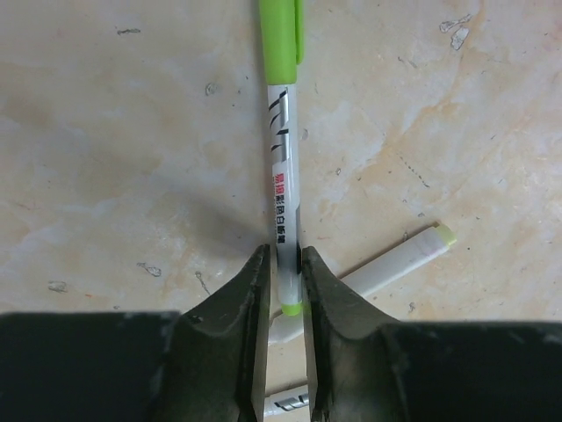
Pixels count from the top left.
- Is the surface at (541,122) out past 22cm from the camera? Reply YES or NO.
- NO
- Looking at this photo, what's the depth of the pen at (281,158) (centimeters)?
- That's 12.7cm.
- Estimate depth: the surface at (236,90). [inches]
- 4.9in from the camera.
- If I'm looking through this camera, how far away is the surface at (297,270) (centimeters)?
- Roughly 14.6cm.
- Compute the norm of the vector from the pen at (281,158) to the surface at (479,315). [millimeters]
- I get 150mm.
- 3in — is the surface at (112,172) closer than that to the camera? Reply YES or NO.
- NO
